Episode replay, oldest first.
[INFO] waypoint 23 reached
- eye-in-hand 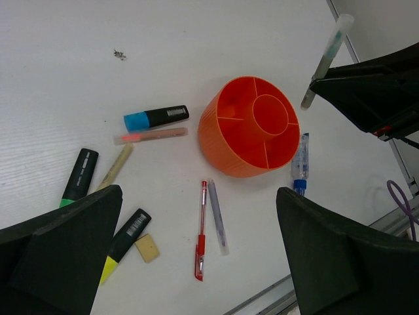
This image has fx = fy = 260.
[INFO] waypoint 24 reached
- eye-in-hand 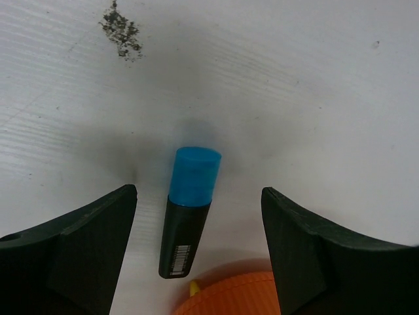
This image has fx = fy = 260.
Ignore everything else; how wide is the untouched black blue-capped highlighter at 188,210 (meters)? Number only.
0.025
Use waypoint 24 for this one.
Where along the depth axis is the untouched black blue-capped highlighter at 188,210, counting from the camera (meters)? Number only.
0.150
